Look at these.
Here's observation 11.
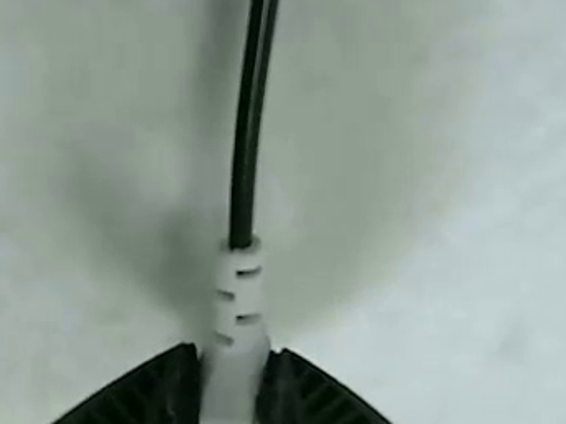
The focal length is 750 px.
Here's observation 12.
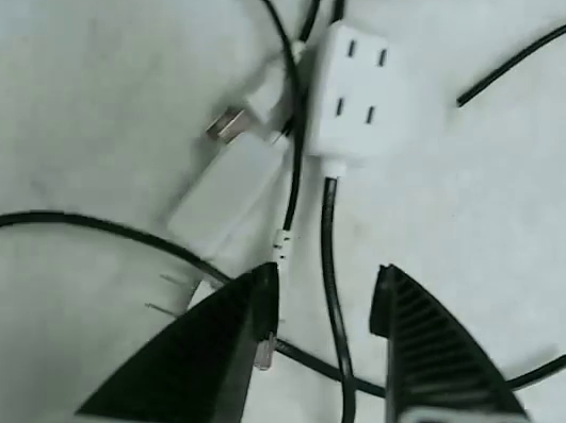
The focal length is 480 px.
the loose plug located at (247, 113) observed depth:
7 inches.
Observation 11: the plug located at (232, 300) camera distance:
5 inches.
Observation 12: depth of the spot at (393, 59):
7 inches.
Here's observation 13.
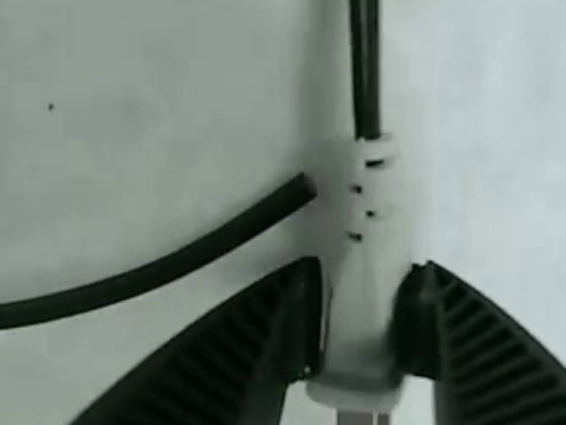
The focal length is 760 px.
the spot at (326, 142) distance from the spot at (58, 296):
2 inches.
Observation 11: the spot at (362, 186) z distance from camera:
5 inches.
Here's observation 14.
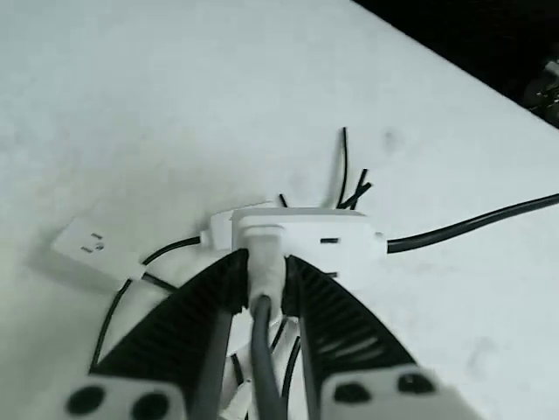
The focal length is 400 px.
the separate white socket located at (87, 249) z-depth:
10 inches.
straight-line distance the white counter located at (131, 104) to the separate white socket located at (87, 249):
5 inches.
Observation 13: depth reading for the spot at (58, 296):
5 inches.
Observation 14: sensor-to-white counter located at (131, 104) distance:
13 inches.
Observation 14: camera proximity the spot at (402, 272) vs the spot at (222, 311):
The spot at (222, 311).
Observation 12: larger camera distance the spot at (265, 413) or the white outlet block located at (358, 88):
The spot at (265, 413).
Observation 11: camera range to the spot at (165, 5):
4 inches.
